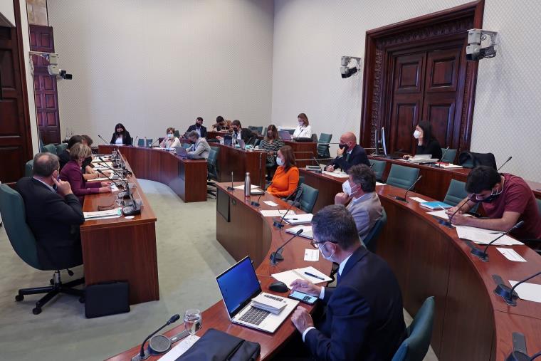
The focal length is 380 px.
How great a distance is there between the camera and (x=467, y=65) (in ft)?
19.9

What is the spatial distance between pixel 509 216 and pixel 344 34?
687 cm

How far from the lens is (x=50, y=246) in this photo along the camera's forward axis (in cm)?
285

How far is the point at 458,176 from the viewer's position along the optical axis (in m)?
4.34

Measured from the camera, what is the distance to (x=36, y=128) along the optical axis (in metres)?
6.35

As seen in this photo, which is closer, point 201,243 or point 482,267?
point 482,267

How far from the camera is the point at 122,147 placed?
8.37m

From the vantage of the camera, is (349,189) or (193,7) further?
(193,7)

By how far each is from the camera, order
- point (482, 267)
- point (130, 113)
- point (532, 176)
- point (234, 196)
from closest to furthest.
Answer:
point (482, 267), point (234, 196), point (532, 176), point (130, 113)

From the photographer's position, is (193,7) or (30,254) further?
(193,7)

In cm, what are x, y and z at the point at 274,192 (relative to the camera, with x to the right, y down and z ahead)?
(5, 14, 453)

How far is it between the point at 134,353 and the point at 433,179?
4.22m

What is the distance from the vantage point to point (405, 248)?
3.25m

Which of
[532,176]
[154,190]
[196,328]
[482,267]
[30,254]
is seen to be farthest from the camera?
[154,190]

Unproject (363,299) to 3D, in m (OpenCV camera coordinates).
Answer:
(0.33, 0.43, 1.38)

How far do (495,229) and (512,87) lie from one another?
3.56 meters

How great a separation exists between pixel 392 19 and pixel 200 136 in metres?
5.03

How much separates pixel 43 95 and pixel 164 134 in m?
3.21

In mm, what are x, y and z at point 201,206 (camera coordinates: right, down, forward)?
(-1123, 431, 6277)

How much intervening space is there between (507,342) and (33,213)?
2.92 m

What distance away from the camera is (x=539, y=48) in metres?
4.91

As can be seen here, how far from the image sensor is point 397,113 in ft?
25.3

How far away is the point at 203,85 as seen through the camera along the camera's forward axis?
36.7 ft
